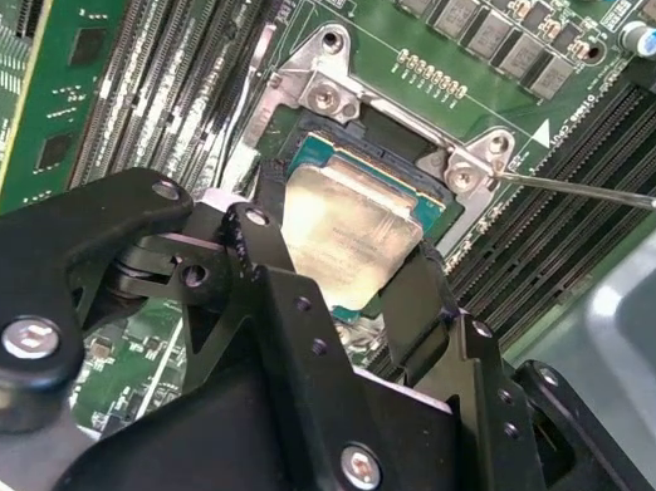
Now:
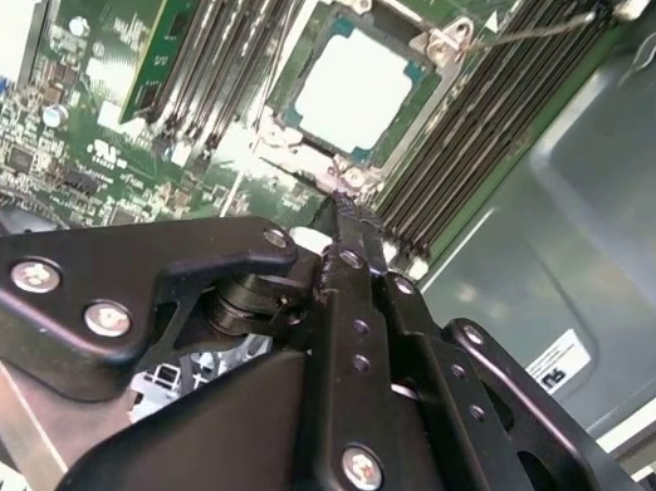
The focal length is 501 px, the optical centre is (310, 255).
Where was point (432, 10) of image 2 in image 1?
[453, 117]
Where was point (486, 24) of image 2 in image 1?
[534, 136]
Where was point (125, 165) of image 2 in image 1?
hidden
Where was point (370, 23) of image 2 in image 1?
[358, 136]
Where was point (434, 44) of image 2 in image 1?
[455, 168]
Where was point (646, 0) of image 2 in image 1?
out of view
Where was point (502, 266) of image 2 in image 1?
hidden
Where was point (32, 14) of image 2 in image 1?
out of view
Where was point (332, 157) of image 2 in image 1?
hidden
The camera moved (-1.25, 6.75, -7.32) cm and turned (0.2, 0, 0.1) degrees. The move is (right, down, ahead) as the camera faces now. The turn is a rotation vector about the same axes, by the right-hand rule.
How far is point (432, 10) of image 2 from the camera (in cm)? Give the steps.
Same point in image 1: (453, 117)
Lens distortion: small
Corrected for the turn = (453, 117) rotated by (-0.2, 0, -0.1) degrees = (453, 119)
Shift in y = 119 - 10 = 109 px
Pixels from centre = 119 - 255 = -136 px
Depth = (focal length × move down - pixels from centre × move ahead) / shift = (501 × 6.75 - (-136) × (-7.32)) / 109 = (3381.75 - 995.52) / 109 = 2386.23 / 109 = 21.9 cm
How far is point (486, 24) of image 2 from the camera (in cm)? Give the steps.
Same point in image 1: (534, 136)
Lens distortion: small
Corrected for the turn = (534, 136) rotated by (-0.2, 0, -0.1) degrees = (534, 137)
Shift in y = 137 - 24 = 113 px
Pixels from centre = 137 - 255 = -118 px
Depth = (focal length × move down - pixels from centre × move ahead) / shift = (501 × 6.75 - (-118) × (-7.32)) / 113 = (3381.75 - 863.76) / 113 = 2517.99 / 113 = 22.3 cm
